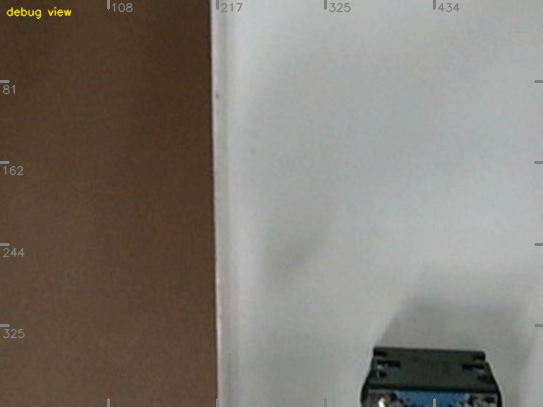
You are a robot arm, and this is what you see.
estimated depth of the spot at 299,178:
21.8 centimetres.
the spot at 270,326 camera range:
23.1 centimetres.
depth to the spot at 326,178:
21.7 centimetres.
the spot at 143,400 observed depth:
24.7 centimetres.
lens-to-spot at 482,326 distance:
21.9 centimetres.
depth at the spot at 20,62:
23.1 centimetres.
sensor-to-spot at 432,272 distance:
21.8 centimetres.
